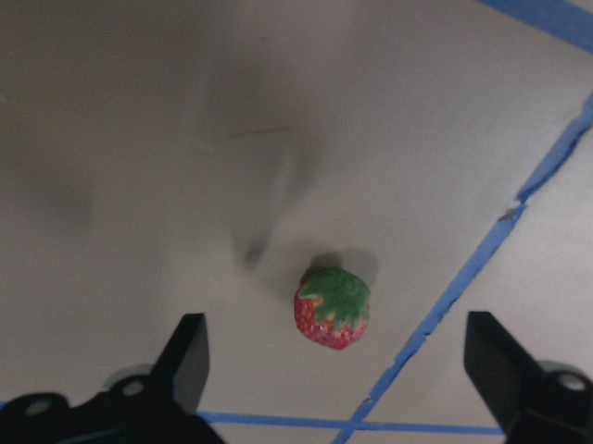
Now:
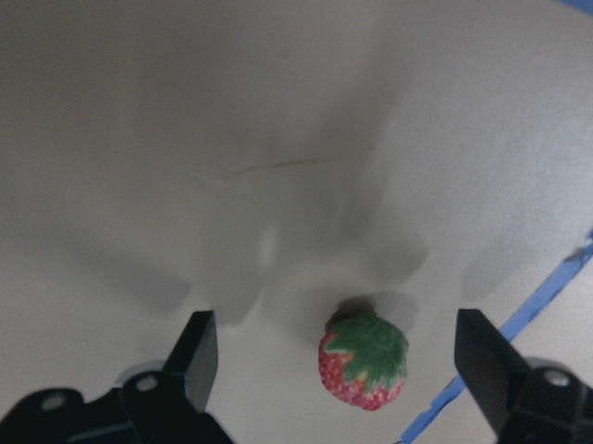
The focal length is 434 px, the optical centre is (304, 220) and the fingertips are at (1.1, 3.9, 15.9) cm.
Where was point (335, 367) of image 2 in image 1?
[308, 311]
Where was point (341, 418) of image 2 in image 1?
[314, 372]
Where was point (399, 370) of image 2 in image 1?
[362, 312]
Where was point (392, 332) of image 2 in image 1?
[356, 281]
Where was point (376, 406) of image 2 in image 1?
[343, 345]
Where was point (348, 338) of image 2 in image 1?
[319, 285]
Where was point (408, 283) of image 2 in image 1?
[369, 241]
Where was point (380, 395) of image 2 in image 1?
[346, 334]
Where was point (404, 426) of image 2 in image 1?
[372, 383]
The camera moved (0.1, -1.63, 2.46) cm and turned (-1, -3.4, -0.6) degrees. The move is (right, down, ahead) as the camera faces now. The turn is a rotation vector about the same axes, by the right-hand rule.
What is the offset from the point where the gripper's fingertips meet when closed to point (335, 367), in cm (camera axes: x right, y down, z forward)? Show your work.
In image 1: (308, 311)
Lens distortion: small
Without the rotation = (308, 311) rotated by (1, 3.4, 0.6) degrees = (333, 303)
Shift in y = 303 - 367 = -64 px
Pixels from centre = 303 - 220 = 83 px
Depth = (focal length * move down - pixels from centre * move ahead) / shift = (434 * (-1.63) - 83 * 2.46) / (-64) = (-707.42 - 204.18) / (-64) = -911.6 / (-64) = 14.2 cm
Right of the camera = (x - centre x) * depth / focal length = (335 - 304) * 14.2 / 434 = 1.0 cm
Down from the camera = (y - centre y) * depth / focal length = (367 - 220) * 14.2 / 434 = 4.8 cm
From the fingertips = (right, down, depth) - fingertips = (1.0, 4.8, 14.2) - (1.1, 3.9, 15.9) = (-0.1, 0.9, -1.7) cm
Is that point where the fingertips would close? yes
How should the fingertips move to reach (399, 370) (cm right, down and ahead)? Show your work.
In image 1: (362, 312)
Lens distortion: small
Without the rotation = (362, 312) rotated by (1, 3.4, 0.6) degrees = (387, 306)
Shift in y = 306 - 370 = -64 px
Pixels from centre = 306 - 220 = 86 px
Depth = (focal length * move down - pixels from centre * move ahead) / shift = (434 * (-1.63) - 86 * 2.46) / (-64) = (-707.42 - 211.56) / (-64) = -918.98 / (-64) = 14.4 cm
Right of the camera = (x - centre x) * depth / focal length = (399 - 304) * 14.4 / 434 = 3.2 cm
Down from the camera = (y - centre y) * depth / focal length = (370 - 220) * 14.4 / 434 = 5.0 cm
From the fingertips = (right, down, depth) - fingertips = (3.2, 5.0, 14.4) - (1.1, 3.9, 15.9) = (2.1, 1.1, -1.5) cm
Is that point where the fingertips would close? maybe
